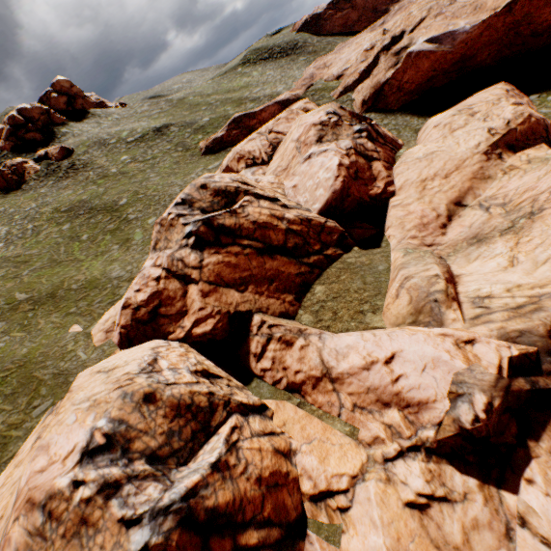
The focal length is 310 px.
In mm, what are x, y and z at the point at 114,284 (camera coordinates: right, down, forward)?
(-13940, 774, 26996)

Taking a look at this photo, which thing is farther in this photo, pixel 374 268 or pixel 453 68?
pixel 453 68

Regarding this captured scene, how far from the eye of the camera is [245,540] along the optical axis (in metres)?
10.6

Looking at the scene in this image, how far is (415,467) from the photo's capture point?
1229 cm

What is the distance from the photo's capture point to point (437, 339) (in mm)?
14232

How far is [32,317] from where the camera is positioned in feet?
83.9

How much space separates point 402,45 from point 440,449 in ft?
144

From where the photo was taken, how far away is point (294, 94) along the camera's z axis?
48.1 metres

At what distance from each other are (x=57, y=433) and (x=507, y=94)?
4212 centimetres

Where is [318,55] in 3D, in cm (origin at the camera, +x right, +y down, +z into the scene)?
(872, -4390, 6206)

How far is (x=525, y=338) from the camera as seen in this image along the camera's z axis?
1302 centimetres

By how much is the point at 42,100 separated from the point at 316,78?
52.7 m

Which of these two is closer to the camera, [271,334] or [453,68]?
[271,334]

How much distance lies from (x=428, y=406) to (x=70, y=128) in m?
68.2

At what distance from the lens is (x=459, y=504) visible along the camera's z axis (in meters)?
11.5

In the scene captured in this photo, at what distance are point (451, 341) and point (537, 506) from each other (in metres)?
6.16

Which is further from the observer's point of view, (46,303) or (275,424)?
(46,303)

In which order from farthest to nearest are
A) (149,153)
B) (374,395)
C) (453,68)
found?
(149,153)
(453,68)
(374,395)

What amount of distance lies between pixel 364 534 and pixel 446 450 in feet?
14.9

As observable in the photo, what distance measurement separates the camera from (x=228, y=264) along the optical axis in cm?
1991

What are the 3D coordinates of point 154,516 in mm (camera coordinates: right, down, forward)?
(-3751, 7521, 9598)

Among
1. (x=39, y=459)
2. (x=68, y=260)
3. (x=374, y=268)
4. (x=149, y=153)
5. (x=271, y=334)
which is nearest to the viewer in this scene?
(x=39, y=459)

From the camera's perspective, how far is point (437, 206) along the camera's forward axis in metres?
21.9
